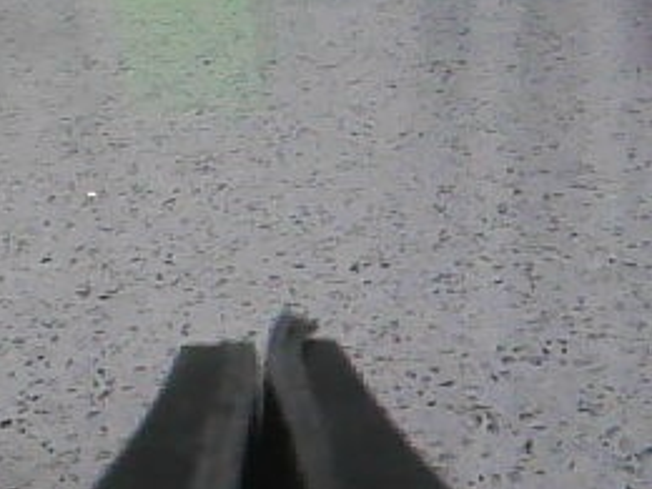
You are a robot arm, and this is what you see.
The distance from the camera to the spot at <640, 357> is 257 mm.
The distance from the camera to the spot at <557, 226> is 305 mm.
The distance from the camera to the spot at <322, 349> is 118 mm.
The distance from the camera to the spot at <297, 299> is 284 mm.
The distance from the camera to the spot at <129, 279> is 297 mm.
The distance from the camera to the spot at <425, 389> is 253 mm.
